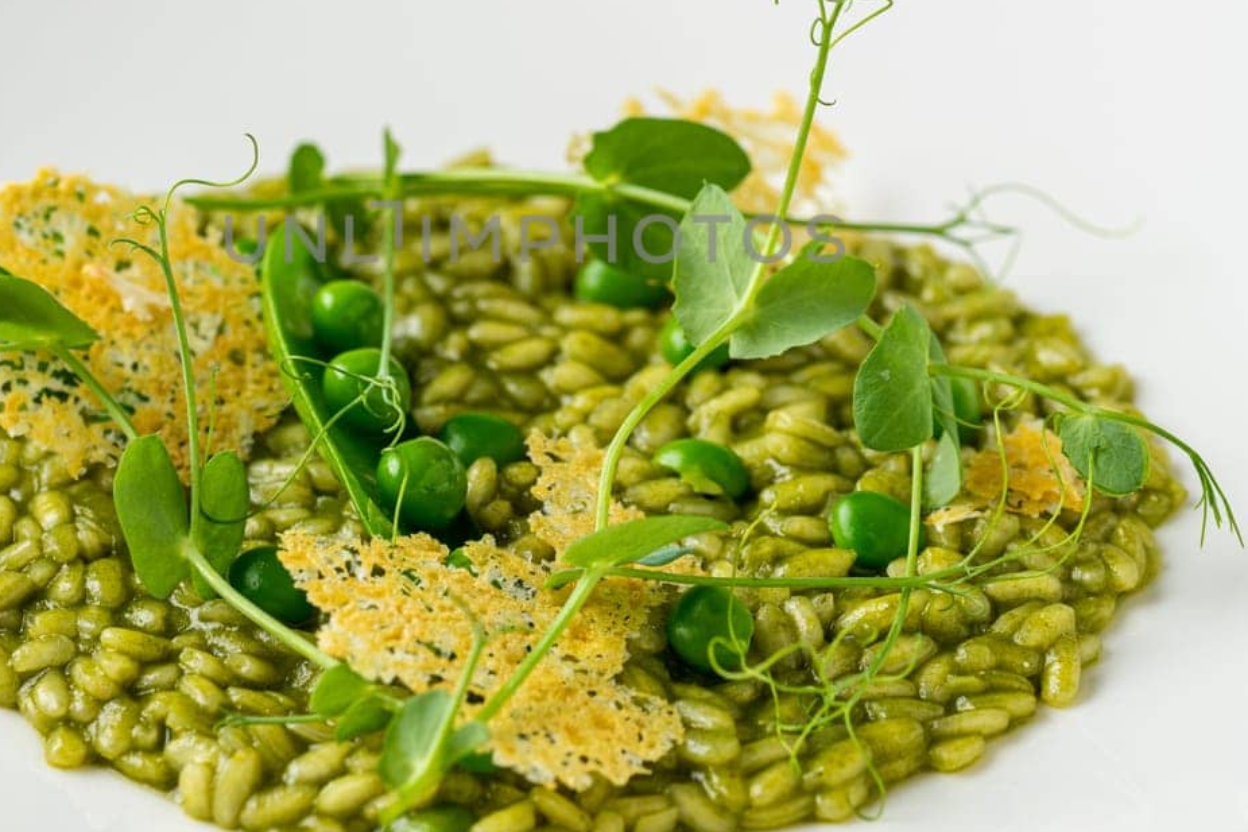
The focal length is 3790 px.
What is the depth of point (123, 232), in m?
0.429
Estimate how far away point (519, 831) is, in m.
0.365
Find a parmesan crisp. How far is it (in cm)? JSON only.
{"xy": [115, 304], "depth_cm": 41.8}
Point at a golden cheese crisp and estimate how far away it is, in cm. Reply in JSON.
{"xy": [514, 612], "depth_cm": 38.1}
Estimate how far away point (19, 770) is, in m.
0.379
